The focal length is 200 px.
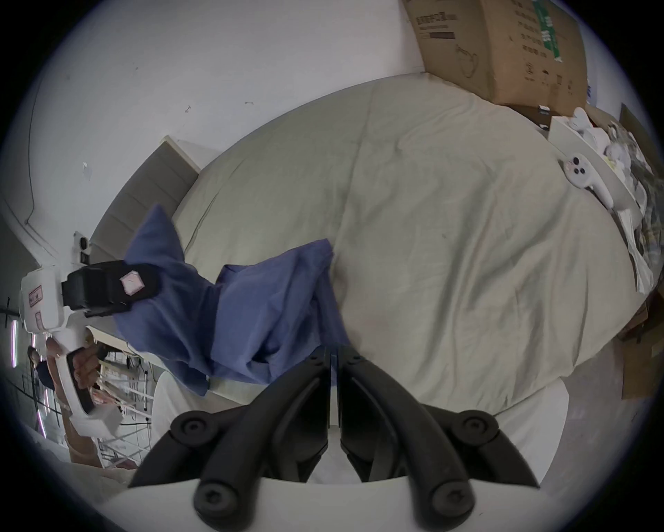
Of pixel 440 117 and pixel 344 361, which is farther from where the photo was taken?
pixel 440 117

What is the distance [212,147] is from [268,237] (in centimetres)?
116.1

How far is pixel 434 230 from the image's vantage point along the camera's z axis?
0.701 feet

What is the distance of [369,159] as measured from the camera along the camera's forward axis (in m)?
0.32

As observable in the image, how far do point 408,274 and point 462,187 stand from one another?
6.17 inches

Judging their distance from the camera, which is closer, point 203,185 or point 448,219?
point 448,219

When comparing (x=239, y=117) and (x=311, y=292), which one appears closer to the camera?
(x=311, y=292)

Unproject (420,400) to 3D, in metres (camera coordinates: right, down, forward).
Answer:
(0.081, 0.122, 0.141)

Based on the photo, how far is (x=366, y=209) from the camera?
26.8 centimetres

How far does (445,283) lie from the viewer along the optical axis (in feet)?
0.60

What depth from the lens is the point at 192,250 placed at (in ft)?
1.49

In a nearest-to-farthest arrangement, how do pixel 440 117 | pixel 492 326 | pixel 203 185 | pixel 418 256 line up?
1. pixel 492 326
2. pixel 418 256
3. pixel 440 117
4. pixel 203 185

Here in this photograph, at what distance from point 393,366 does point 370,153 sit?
1.158 ft

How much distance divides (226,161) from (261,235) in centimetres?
71.6

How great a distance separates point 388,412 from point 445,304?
0.15 m

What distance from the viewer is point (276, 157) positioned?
0.50m

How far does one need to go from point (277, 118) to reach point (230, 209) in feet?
2.34

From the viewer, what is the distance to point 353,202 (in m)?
0.28

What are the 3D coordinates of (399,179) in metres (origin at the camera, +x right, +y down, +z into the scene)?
(0.104, -0.132, 0.271)

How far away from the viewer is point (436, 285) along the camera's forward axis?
7.32 inches

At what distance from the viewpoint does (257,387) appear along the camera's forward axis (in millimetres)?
208

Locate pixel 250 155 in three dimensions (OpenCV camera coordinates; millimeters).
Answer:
(-307, -418, 628)

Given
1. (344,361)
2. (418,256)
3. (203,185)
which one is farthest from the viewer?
(203,185)
